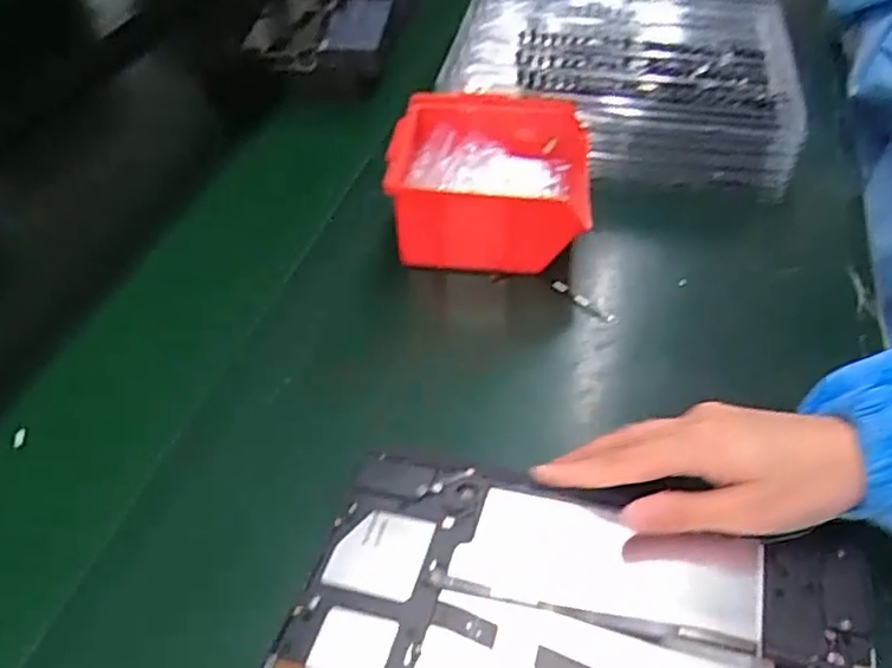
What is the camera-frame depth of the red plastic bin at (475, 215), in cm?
52.2
